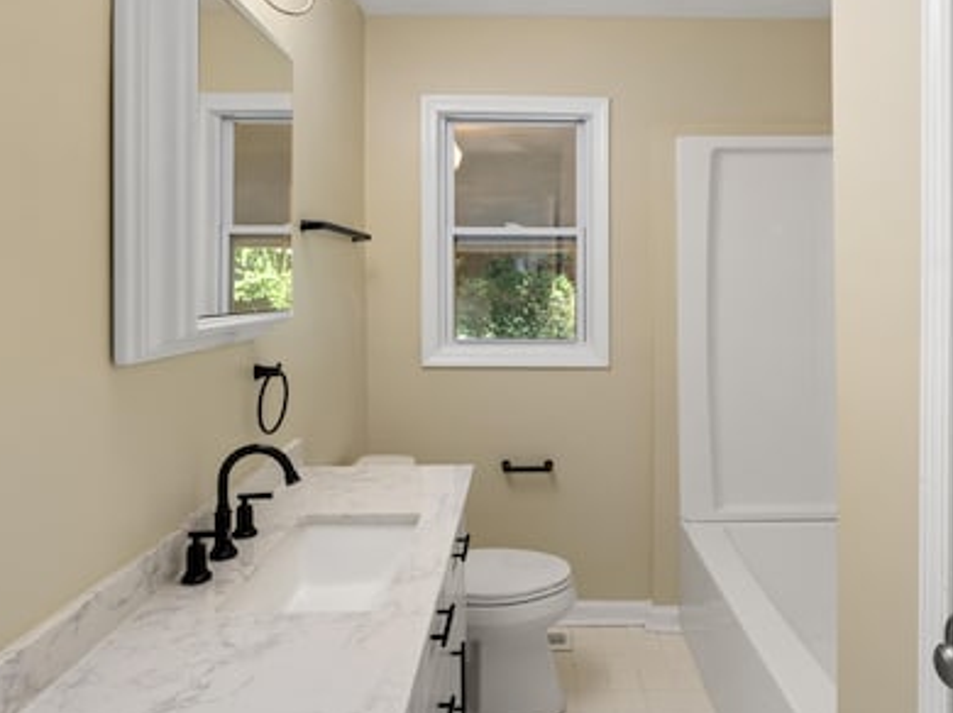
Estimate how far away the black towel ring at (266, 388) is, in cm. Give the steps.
Endpoints: (269, 363), (275, 435)
True span ≈ 17.2 cm
Span in pixels = sqrt((275 - 269)^2 + (435 - 363)^2) = 72 px
Focal length ≈ 800 px
Depth = focal length * true span / span in pixels = 800 * 17.2 / 72 = 191.1 cm
